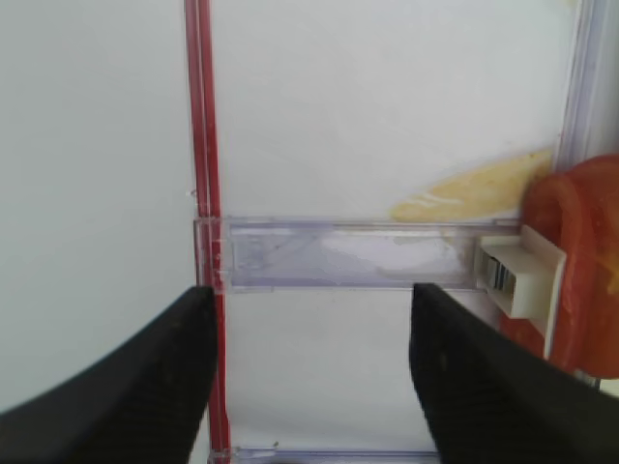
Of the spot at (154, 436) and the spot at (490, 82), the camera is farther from the spot at (490, 82).
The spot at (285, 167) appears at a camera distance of 0.219 metres.
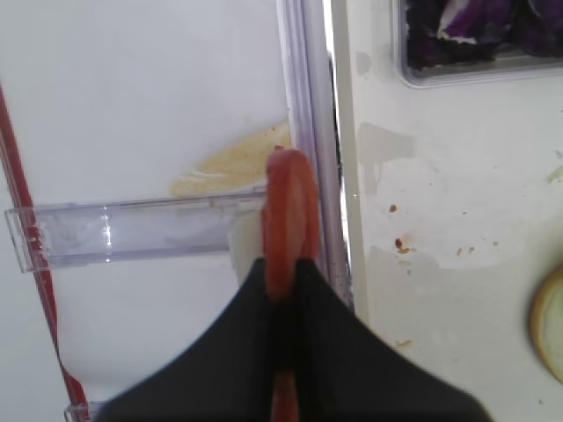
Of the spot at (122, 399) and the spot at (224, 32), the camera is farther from the spot at (224, 32).
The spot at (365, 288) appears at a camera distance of 0.241 metres.
